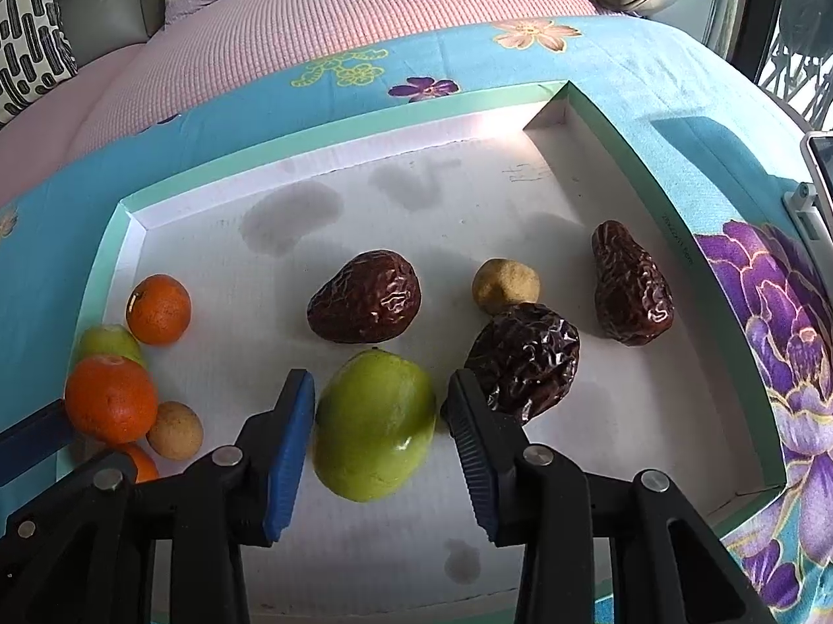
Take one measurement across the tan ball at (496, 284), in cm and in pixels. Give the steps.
Real span ~ 2.7 cm
Edges: (472, 293), (536, 272)
Apparent span = sqrt((536 - 472)**2 + (293 - 272)**2) = 67 px
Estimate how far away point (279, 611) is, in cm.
11.3
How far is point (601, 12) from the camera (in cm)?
35.5
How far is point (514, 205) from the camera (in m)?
0.192
